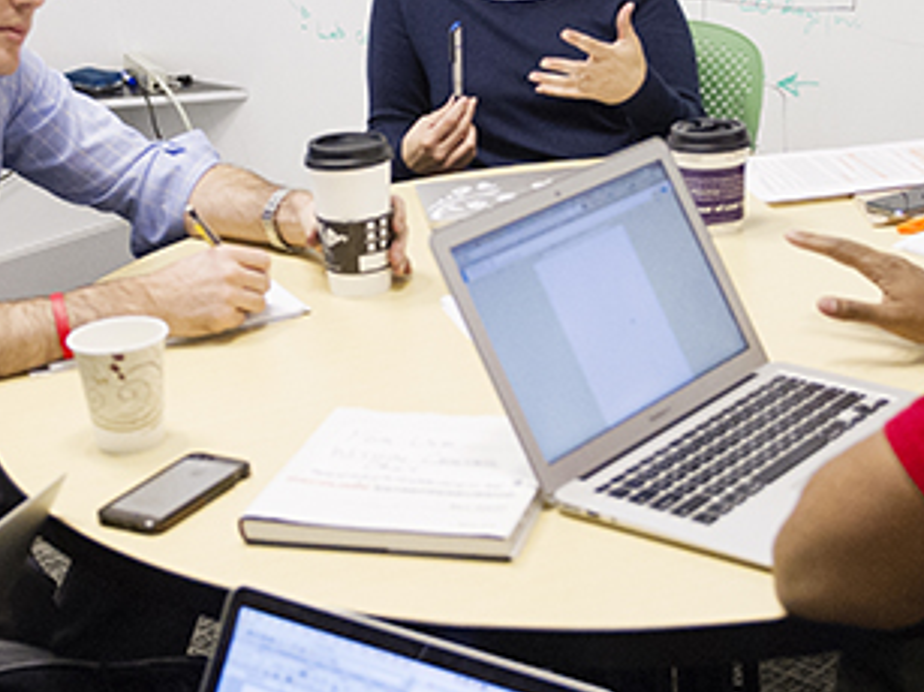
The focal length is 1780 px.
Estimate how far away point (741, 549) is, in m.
1.191
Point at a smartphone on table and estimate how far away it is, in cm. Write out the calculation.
Pixel: (173, 491)
Edges: (103, 522), (245, 461)
Size in the image = sqrt((245 - 103)**2 + (522 - 461)**2) = 155 px
Actual size ~ 11.2 cm
Distance = focal length * actual size / size in the image = 1780 * 11.2 / 155 = 128.6 cm
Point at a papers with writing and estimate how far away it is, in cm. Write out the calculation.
Pixel: (401, 488)
Edges: (251, 503), (534, 482)
Size in the image = sqrt((534 - 251)**2 + (503 - 482)**2) = 284 px
Actual size ~ 20.3 cm
Distance = focal length * actual size / size in the image = 1780 * 20.3 / 284 = 127.2 cm
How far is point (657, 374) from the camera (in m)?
1.354
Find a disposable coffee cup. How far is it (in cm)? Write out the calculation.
Pixel: (353, 209)
Edges: (344, 133), (362, 296)
Size in the image = sqrt((362 - 344)**2 + (296 - 133)**2) = 164 px
Actual size ~ 15.5 cm
Distance = focal length * actual size / size in the image = 1780 * 15.5 / 164 = 168.2 cm
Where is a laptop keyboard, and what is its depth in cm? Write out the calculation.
Pixel: (744, 449)
Edges: (609, 494), (886, 398)
Size in the image = sqrt((886 - 609)**2 + (494 - 398)**2) = 293 px
Actual size ~ 21.6 cm
Distance = focal length * actual size / size in the image = 1780 * 21.6 / 293 = 131.2 cm
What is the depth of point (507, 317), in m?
1.272
